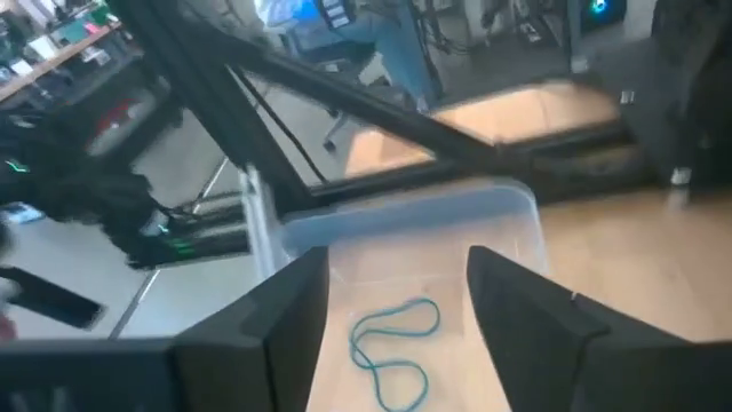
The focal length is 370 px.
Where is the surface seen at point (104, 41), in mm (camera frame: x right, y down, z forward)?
(-2131, -1327, 3016)

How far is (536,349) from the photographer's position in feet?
0.235

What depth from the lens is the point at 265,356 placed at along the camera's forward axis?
0.180ft

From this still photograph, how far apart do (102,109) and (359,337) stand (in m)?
0.402

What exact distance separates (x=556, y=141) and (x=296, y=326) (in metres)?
0.324

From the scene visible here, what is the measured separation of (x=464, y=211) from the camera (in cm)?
32.4

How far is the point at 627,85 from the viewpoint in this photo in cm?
33.5

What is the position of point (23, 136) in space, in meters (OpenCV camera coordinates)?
(-0.338, -0.066, 0.365)

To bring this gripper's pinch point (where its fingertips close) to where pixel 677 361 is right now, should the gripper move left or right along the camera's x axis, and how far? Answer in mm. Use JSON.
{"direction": "right", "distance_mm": 27}

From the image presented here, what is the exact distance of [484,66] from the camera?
6.730 feet

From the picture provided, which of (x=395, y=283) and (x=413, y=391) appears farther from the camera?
(x=395, y=283)

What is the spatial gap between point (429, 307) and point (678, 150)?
0.710 feet

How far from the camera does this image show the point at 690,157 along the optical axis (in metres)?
0.261

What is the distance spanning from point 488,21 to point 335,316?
92.18 inches

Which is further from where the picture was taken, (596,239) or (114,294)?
(114,294)

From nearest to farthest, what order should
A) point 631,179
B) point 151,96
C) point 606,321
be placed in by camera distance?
point 606,321 < point 631,179 < point 151,96

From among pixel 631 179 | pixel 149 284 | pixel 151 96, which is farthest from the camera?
pixel 149 284

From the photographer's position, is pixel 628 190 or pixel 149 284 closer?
pixel 628 190

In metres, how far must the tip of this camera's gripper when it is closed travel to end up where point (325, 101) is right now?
0.194

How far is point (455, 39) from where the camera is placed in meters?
2.292

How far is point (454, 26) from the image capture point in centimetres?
227.1

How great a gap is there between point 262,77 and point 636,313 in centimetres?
29.4

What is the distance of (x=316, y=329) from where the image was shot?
8.6 cm

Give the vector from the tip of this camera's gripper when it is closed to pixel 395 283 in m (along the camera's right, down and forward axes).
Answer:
(0.016, 0.050, 0.209)

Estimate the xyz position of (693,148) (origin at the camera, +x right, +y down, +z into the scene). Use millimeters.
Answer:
(238, -40, 264)

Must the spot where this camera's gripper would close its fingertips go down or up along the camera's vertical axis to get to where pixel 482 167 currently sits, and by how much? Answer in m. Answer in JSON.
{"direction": "up", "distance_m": 0.047}

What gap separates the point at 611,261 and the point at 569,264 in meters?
0.027
